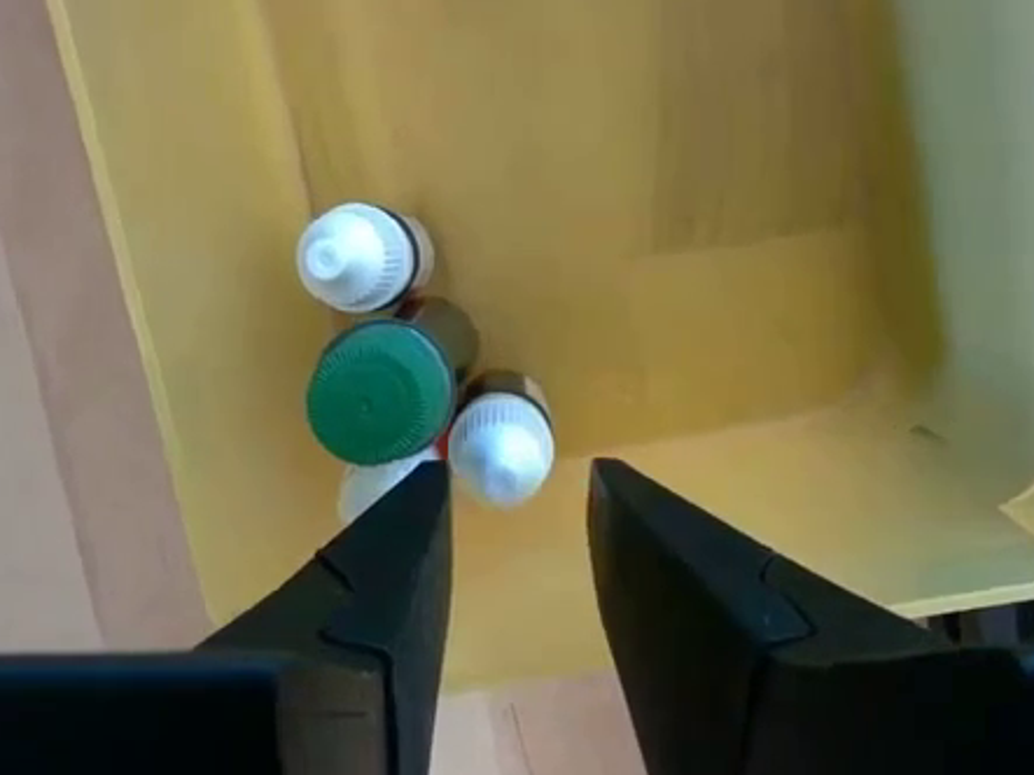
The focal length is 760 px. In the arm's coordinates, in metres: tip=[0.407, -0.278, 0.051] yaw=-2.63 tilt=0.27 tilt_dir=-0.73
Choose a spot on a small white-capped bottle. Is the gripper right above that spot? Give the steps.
Small white-capped bottle: at (500, 444)
Going straight down, the gripper lands at: (536, 489)
Offset right in the image: about -0.006 m
Offset up in the image: about 0.007 m
Image right, in the arm's axes = (cos(yaw), sin(yaw)) = (cos(-2.63), sin(-2.63)) = (-0.872, -0.490)
Image up, in the arm's axes = (-sin(yaw), cos(yaw)) = (0.490, -0.872)
Move = offset right * image right + offset up * image up = -0.006 * (-0.872, -0.490) + 0.007 * (0.490, -0.872) = (0.009, -0.003) m
Goal = tip + move = (0.407, -0.278) + (0.009, -0.003) = (0.416, -0.281) m
Length of the move = sqrt(0.009^2 + (-0.003)^2) = 0.009 m
Lined up (within 0.02 m)? 0.009 < 0.02, so yes
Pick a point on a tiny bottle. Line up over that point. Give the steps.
Tiny bottle: at (397, 362)
Going straight down, the gripper lands at: (536, 489)
Offset right in the image: about -0.018 m
Offset up in the image: about 0.021 m
Image right, in the arm's axes = (cos(yaw), sin(yaw)) = (cos(-2.63), sin(-2.63)) = (-0.872, -0.490)
Image up, in the arm's axes = (-sin(yaw), cos(yaw)) = (0.490, -0.872)
Move = offset right * image right + offset up * image up = -0.018 * (-0.872, -0.490) + 0.021 * (0.490, -0.872) = (0.026, -0.009) m
Goal = tip + move = (0.407, -0.278) + (0.026, -0.009) = (0.433, -0.287) m
Length of the move = sqrt(0.026^2 + (-0.009)^2) = 0.028 m
Lined up before moving (within 0.02 m)? 0.028 >= 0.02, so no
